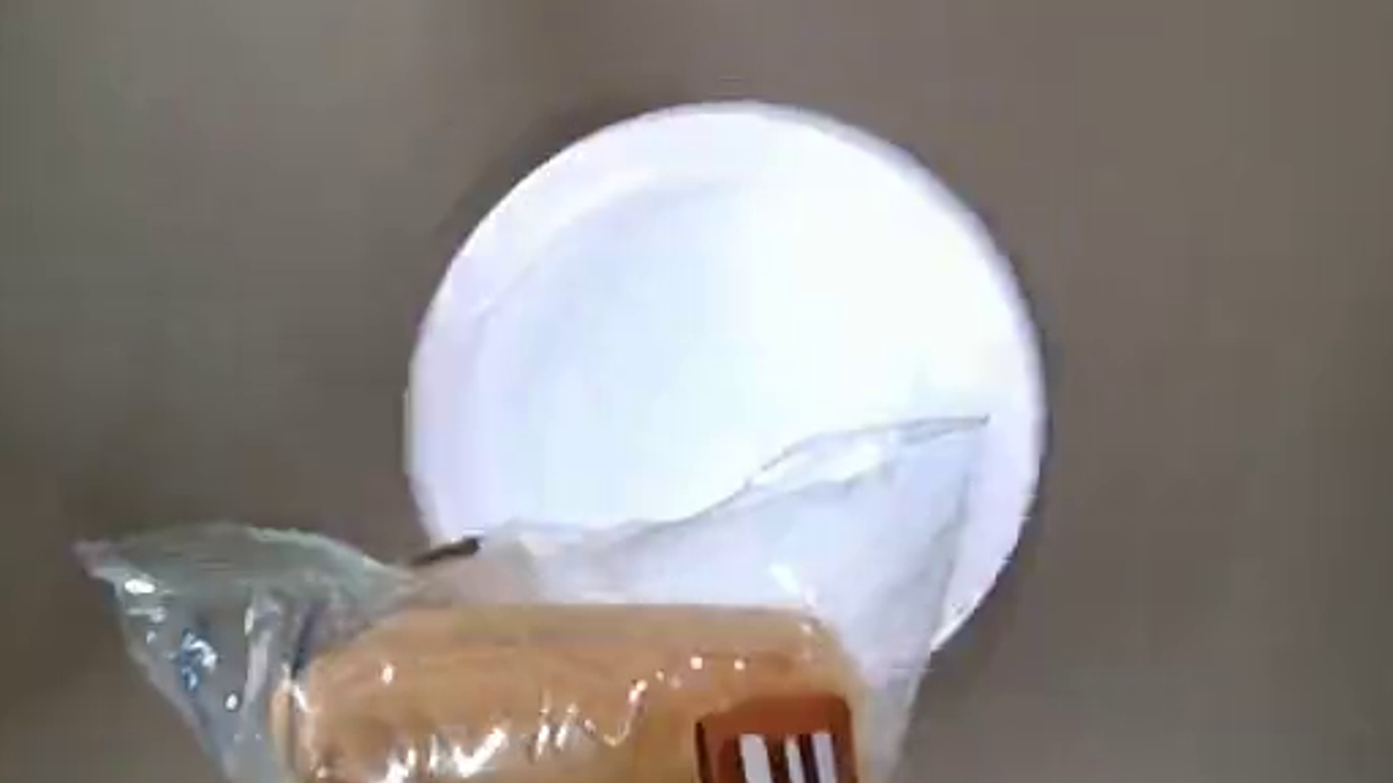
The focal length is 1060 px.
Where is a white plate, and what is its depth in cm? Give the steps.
Pixel: (733, 281)
Endpoints: (438, 290), (1042, 406)
Size in pixels = √((1042 − 438)² + (406 − 290)²) = 615 px
Actual size ≈ 18.3 cm
Depth = focal length × actual size / size in pixels = 1060 × 18.3 / 615 = 31.5 cm
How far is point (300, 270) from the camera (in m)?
0.332
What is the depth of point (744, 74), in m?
0.334
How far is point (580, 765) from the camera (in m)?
0.118
